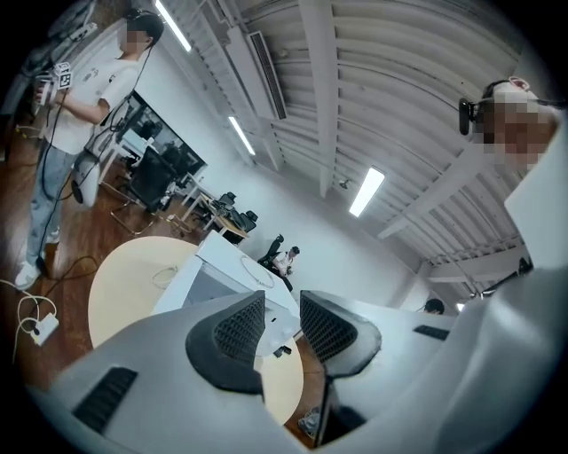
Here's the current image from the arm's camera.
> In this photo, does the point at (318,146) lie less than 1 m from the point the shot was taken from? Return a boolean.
False
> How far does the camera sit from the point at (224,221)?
2.20 m.
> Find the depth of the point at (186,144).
2.98 m.
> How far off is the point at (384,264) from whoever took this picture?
2.62 m.
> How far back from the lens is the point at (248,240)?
3.54 m.
